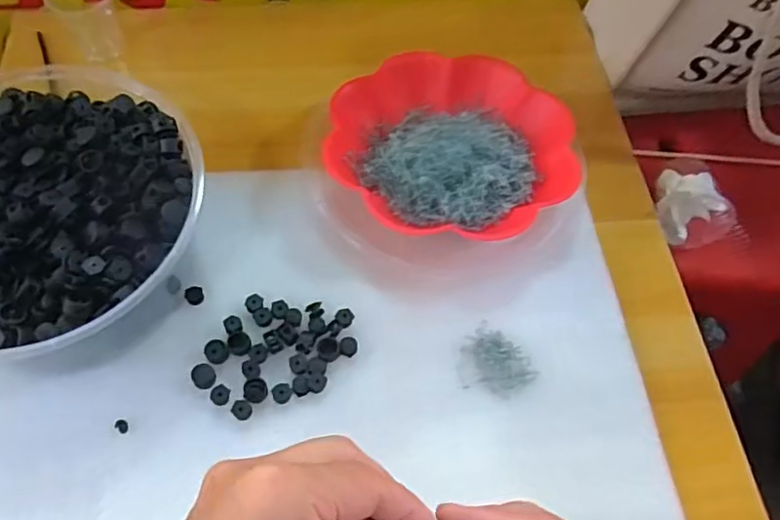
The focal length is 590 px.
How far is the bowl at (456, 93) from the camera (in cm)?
52.5
